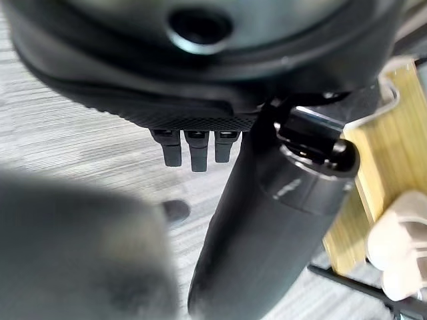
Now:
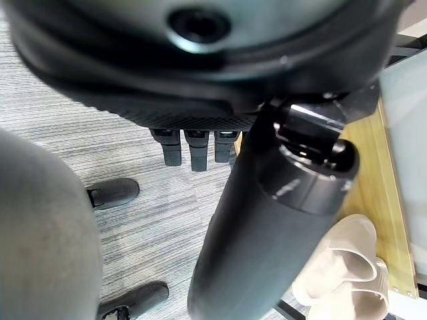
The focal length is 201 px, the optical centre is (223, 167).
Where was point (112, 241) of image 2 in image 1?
[189, 233]
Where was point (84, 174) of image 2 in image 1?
[165, 175]
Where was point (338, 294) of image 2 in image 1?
[406, 260]
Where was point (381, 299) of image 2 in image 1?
out of view
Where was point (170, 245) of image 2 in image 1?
hidden
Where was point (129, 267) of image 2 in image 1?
hidden
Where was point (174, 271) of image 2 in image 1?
hidden
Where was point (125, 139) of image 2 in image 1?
hidden
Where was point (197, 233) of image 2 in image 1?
hidden
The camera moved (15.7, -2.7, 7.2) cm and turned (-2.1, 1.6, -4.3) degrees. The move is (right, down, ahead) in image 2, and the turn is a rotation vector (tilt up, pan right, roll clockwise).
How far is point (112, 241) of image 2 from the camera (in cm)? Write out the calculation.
In image 1: (189, 233)
Lens distortion: small
Without the rotation = (189, 233) rotated by (2.1, -1.6, 4.3) degrees = (179, 222)
Parallax in x = 179 − 112 = 67 px
Pixels from centre = 179 − 223 = -44 px
Depth = (focal length × move right − pixels from centre × move ahead) ÷ parallax = (201 × 15.7 − (-44) × 7.2) ÷ 67 = (3155.7 − (-316.8)) ÷ 67 = 3472.5 ÷ 67 = 51.8 cm
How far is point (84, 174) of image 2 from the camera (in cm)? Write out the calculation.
In image 1: (165, 175)
Lens distortion: small
Without the rotation = (165, 175) rotated by (2.1, -1.6, 4.3) degrees = (159, 163)
Parallax in x = 159 − 84 = 75 px
Pixels from centre = 159 − 223 = -64 px
Depth = (focal length × move right − pixels from centre × move ahead) ÷ parallax = (201 × 15.7 − (-64) × 7.2) ÷ 75 = (3155.7 − (-460.8)) ÷ 75 = 3616.5 ÷ 75 = 48.2 cm
